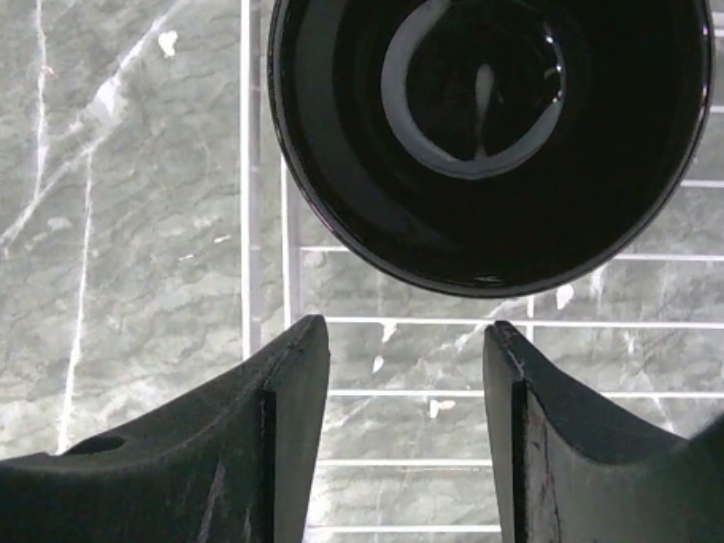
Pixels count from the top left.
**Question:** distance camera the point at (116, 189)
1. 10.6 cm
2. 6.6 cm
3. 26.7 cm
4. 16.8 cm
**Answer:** 3

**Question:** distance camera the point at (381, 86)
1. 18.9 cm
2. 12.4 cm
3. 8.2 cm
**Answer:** 1

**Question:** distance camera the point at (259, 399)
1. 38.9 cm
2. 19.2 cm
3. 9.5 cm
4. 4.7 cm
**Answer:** 3

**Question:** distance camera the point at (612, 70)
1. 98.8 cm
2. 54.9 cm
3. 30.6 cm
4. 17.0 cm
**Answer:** 4

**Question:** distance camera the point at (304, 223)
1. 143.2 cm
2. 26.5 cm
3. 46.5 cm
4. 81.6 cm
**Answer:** 2

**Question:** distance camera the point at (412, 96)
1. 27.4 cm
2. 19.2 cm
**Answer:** 2

